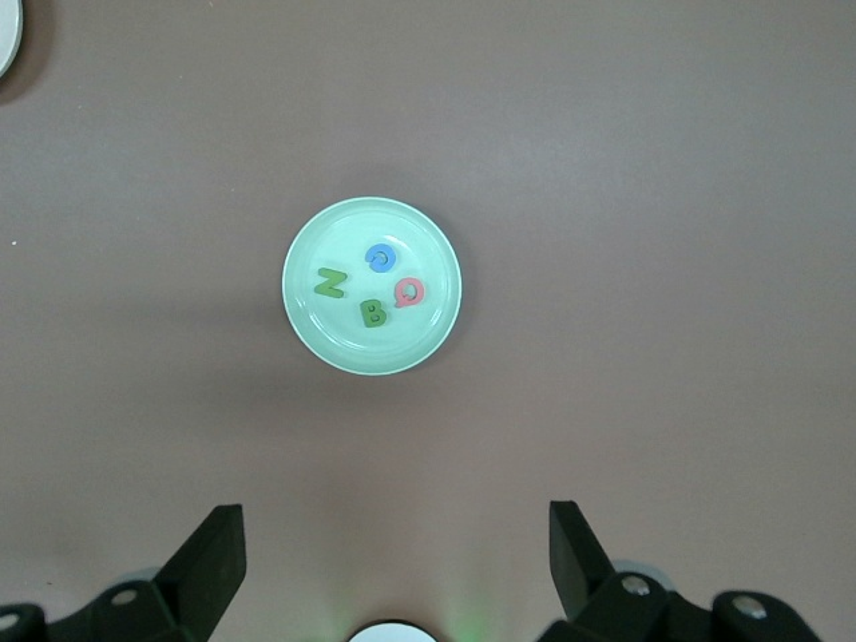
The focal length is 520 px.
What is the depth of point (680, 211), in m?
0.575
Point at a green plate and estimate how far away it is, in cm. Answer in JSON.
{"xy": [372, 270], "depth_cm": 59.0}
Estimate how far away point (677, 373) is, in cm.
60.9
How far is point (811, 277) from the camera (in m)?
0.585
